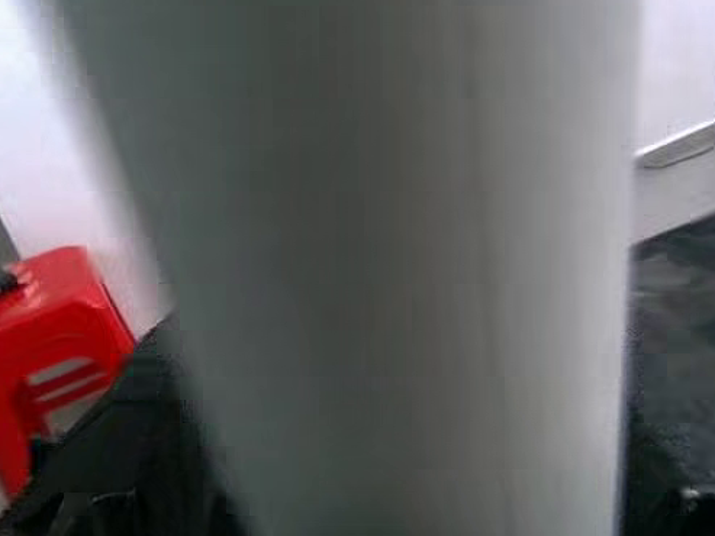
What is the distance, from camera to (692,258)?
39.2 cm

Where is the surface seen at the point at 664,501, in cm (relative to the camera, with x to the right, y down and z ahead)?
(3.0, 2.3, 6.0)

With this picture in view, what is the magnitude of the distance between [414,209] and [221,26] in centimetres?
2.0

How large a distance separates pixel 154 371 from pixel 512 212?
0.05 m

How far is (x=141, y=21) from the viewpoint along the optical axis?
1.65 inches

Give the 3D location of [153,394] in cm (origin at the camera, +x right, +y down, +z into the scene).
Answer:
(-2.4, 1.5, 6.8)

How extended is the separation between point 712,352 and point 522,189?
0.32 metres

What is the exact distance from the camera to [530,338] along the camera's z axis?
2.02 inches

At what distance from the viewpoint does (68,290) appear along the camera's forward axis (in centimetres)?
89.5

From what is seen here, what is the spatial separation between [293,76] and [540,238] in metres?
0.02

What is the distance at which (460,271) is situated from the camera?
4.7 cm

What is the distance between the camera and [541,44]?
4.3cm

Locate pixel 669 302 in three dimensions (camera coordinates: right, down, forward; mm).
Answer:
(184, 20, 356)

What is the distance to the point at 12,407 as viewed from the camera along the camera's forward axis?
87.1 centimetres

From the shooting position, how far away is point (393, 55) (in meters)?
0.04

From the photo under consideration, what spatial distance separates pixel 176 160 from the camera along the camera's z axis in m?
0.05

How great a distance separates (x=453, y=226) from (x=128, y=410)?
0.143 ft
